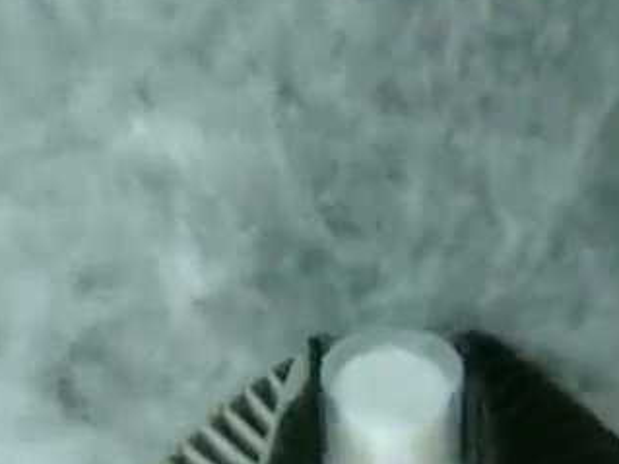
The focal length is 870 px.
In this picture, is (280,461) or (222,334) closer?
(280,461)

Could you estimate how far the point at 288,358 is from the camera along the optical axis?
0.140 m

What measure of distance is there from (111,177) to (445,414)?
5.9 cm

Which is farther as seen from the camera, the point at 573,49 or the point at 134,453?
the point at 134,453

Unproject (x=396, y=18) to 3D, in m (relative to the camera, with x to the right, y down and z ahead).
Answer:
(0.012, -0.029, 0.118)

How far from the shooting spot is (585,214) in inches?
4.90

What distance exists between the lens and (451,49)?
0.119 m

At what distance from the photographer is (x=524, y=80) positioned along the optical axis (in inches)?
4.67

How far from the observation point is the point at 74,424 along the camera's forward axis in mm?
150

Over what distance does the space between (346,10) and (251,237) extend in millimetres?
36

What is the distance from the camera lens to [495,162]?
0.405 ft

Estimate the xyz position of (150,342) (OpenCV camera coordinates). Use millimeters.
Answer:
(-25, 18, 142)

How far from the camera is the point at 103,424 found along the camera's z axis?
0.149 metres

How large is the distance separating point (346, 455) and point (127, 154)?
0.053m

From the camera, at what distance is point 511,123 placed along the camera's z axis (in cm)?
12.1

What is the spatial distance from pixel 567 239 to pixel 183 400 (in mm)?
67

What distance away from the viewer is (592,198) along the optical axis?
0.405 ft

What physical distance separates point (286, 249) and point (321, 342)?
0.053ft

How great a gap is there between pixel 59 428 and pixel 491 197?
0.267 ft

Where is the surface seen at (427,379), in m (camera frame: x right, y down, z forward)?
(0.016, 0.020, 0.115)
